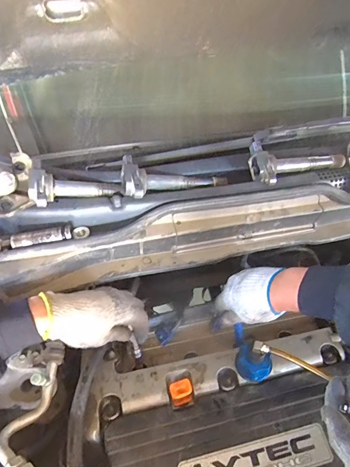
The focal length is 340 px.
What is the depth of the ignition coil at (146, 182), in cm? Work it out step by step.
Endpoints: (122, 159), (227, 183)
Actual span: about 16.8 cm
Span in pixels = sqrt((227 - 122)^2 + (183 - 159)^2) = 108 px
Depth = focal length * actual span / span in pixels = 340 * 16.8 / 108 = 52.9 cm
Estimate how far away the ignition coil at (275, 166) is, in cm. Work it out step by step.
Endpoints: (249, 150), (344, 164)
Actual span: about 15.8 cm
Span in pixels = sqrt((344 - 249)^2 + (164 - 150)^2) = 96 px
Depth = focal length * actual span / span in pixels = 340 * 15.8 / 96 = 56.0 cm
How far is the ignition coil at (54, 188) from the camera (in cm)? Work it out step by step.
Endpoints: (29, 174), (120, 192)
Actual span: about 13.4 cm
Span in pixels = sqrt((120 - 29)^2 + (192 - 174)^2) = 93 px
Depth = focal length * actual span / span in pixels = 340 * 13.4 / 93 = 49.0 cm
